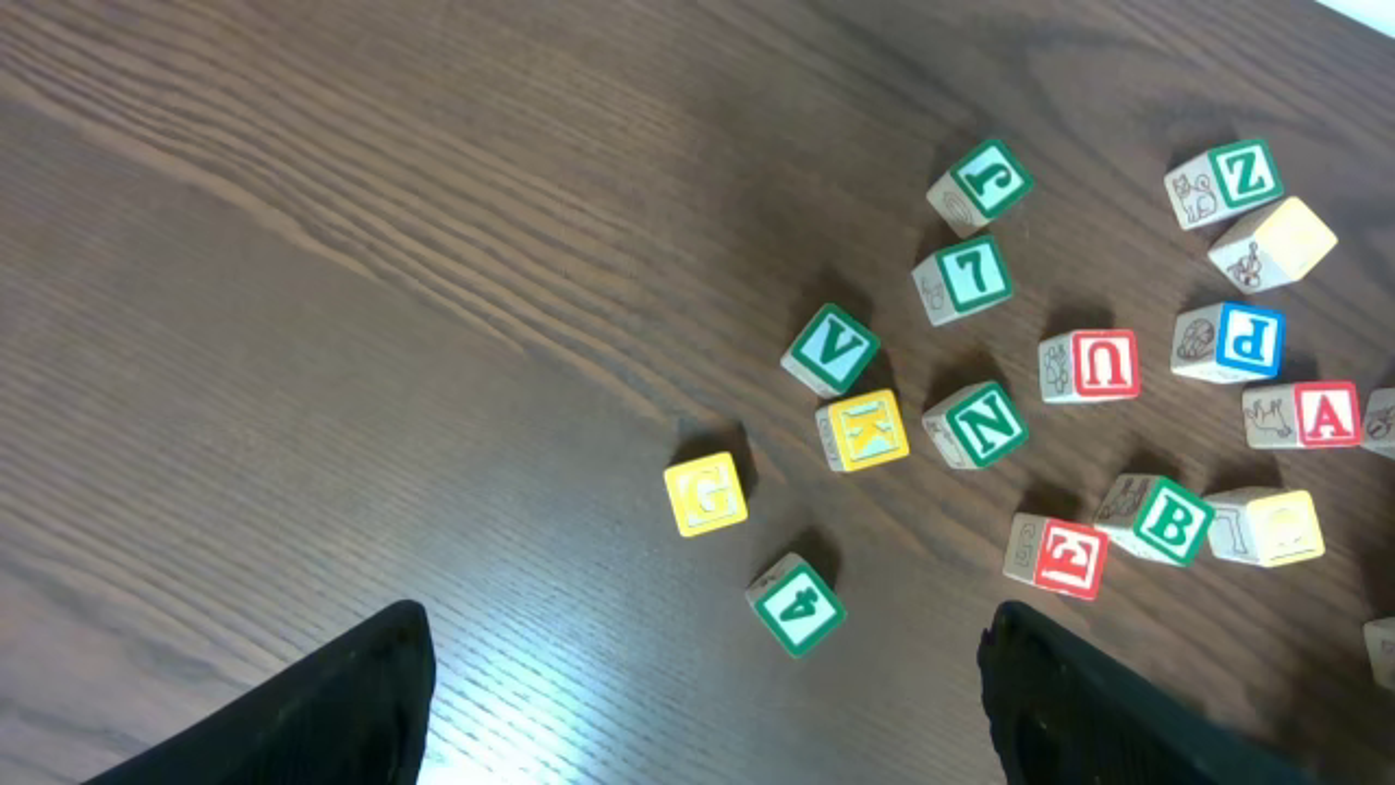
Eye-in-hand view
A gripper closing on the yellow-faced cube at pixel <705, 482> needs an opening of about 0.03 metres.
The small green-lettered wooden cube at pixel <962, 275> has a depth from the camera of 0.32 metres.
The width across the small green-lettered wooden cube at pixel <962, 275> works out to 0.04 metres.
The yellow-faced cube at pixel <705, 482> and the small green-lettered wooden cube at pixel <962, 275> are 0.15 metres apart.
